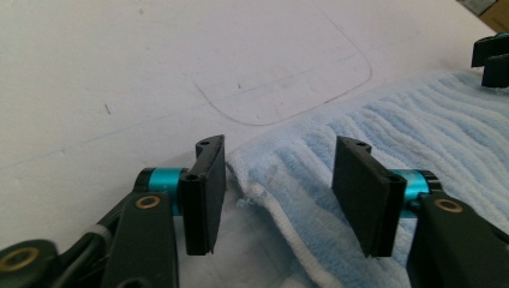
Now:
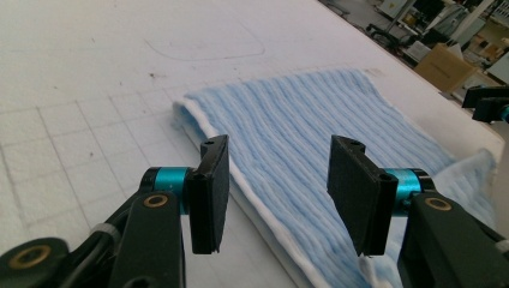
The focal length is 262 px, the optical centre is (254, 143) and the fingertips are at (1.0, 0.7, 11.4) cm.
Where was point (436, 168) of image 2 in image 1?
out of view
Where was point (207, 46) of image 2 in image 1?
[294, 79]
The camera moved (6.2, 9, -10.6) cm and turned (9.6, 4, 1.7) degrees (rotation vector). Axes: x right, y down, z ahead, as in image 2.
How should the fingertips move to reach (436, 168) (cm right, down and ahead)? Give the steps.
Match in image 1: out of view, so can't triangulate
Depth by eye: about 27.8 cm
Right of the camera: about 19.5 cm
Down from the camera: about 2.6 cm
Offset = (right, down, depth) - fingertips = (19.5, 2.6, 27.8) - (1.0, 0.7, 11.4) = (18.5, 1.9, 16.4) cm
Between the fingers? no
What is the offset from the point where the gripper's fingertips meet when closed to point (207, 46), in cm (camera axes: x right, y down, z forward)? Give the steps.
Match in image 1: (294, 79)
Lens distortion: small
Without the rotation = (294, 79) rotated by (-9.6, -4, -1.7) degrees = (273, 124)
Disparity in y = 124 - 46 = 78 px
Pixels from centre = 124 - 143 = -19 px
Depth = (focal length * move down - pixels from centre * move ahead) / disparity = (262 * 9 - (-19) * (-10.6)) / 78 = (2358 - 201.4) / 78 = 2156.6 / 78 = 27.6 cm
Right of the camera: about -5.1 cm
Down from the camera: about -10.4 cm
Offset = (right, down, depth) - fingertips = (-5.1, -10.4, 27.6) - (1.0, 0.7, 11.4) = (-6.1, -11.1, 16.2) cm
Between the fingers? no
